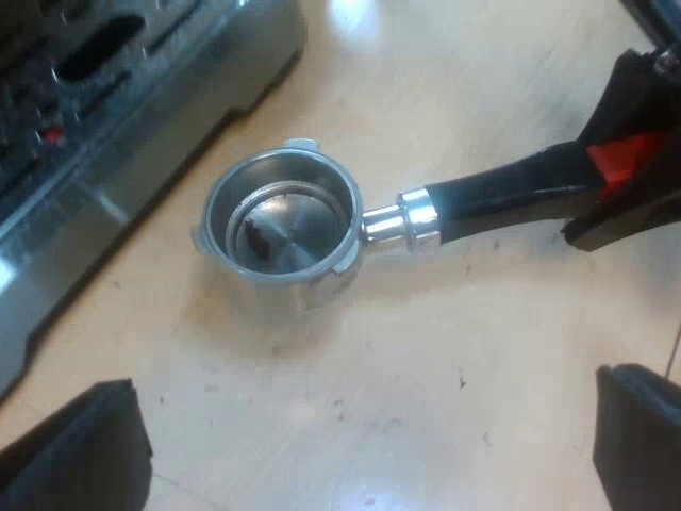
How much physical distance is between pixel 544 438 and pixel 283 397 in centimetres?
11.4

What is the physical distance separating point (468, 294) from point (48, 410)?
0.195 meters

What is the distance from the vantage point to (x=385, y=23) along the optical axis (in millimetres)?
415

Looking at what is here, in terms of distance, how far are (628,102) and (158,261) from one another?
220mm

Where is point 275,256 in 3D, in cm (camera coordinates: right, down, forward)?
(-3.0, -0.6, 26.5)

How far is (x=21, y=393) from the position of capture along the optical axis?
275 millimetres

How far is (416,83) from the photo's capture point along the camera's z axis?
38.9cm

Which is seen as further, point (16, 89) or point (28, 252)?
point (16, 89)

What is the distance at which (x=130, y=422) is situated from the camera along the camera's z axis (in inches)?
4.48

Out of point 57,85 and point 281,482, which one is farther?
point 57,85

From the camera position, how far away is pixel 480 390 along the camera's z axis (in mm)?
291

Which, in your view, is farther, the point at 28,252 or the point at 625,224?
the point at 625,224

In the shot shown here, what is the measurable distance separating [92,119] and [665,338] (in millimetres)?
282

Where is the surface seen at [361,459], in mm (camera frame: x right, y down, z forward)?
(5, 79, 271)

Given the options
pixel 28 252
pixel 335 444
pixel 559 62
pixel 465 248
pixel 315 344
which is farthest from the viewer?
pixel 559 62

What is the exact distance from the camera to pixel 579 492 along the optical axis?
0.888 ft

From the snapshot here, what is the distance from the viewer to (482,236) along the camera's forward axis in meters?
0.334

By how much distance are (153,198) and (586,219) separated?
8.28 inches

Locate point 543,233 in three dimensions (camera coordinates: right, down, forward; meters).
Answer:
(0.101, -0.020, 0.338)

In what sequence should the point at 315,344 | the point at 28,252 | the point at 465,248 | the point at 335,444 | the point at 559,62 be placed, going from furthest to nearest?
the point at 559,62, the point at 465,248, the point at 315,344, the point at 335,444, the point at 28,252

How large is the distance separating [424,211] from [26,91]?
18.6 centimetres

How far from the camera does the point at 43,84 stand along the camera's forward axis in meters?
0.293

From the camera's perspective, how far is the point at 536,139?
372mm
